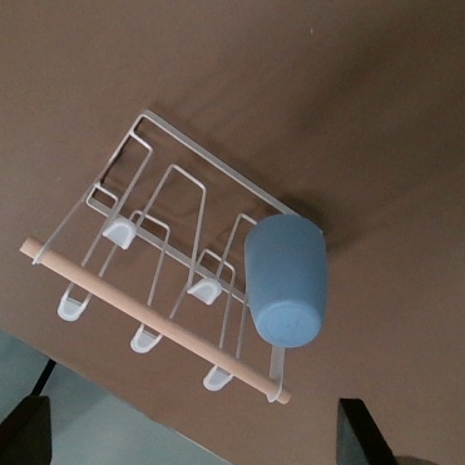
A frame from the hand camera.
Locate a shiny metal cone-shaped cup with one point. I don't see a shiny metal cone-shaped cup.
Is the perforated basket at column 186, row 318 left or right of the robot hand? I don't see any perforated basket in this image.
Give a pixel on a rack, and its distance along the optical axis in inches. column 162, row 212, 20.9 in
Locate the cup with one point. column 286, row 281
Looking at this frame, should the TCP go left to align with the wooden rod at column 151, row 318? yes
